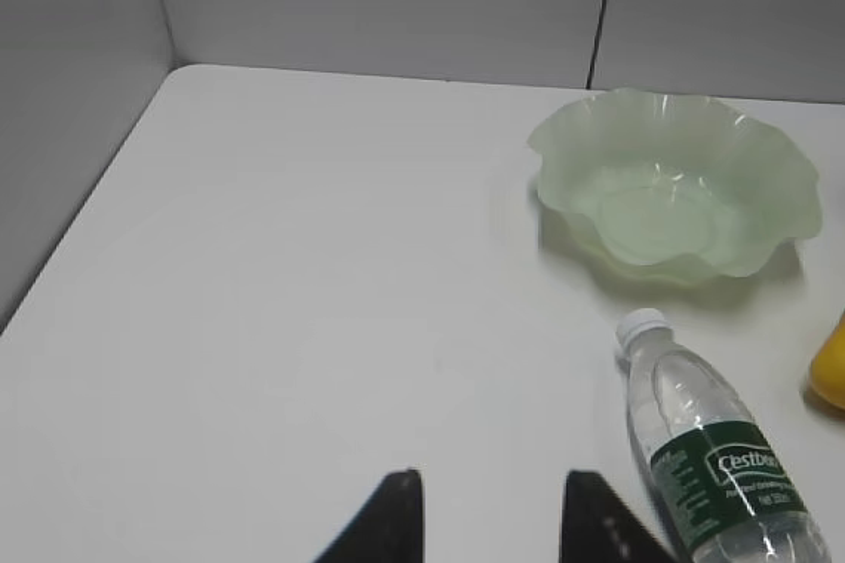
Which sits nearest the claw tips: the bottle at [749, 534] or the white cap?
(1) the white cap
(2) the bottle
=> (2)
